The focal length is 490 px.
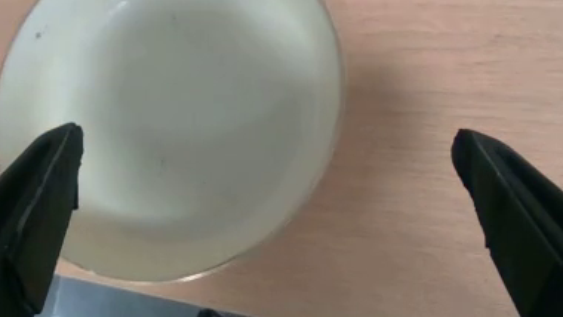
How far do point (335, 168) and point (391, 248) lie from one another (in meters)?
0.036

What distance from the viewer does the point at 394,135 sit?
0.188 m

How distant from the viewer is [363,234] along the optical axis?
0.617 ft

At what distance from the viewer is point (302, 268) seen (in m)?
0.190

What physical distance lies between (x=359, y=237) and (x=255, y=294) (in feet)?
0.150

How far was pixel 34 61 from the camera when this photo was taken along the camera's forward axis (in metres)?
0.196

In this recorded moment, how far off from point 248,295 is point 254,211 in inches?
1.34

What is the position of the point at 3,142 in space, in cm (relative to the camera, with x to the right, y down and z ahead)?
(-11.6, -0.6, 19.3)

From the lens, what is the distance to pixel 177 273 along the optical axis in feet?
0.567

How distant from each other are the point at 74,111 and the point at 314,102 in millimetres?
105

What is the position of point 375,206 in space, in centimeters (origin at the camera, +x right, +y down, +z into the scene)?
(3.5, 1.8, 18.8)

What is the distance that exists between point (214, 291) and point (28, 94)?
0.371ft

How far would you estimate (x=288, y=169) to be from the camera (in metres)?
0.187

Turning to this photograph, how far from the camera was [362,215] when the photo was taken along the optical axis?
0.189m

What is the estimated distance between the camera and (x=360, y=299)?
0.186 meters

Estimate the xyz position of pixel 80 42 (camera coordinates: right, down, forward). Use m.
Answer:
(-0.087, -0.050, 0.203)

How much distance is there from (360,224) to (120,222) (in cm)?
9.7

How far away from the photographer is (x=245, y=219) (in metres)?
0.187
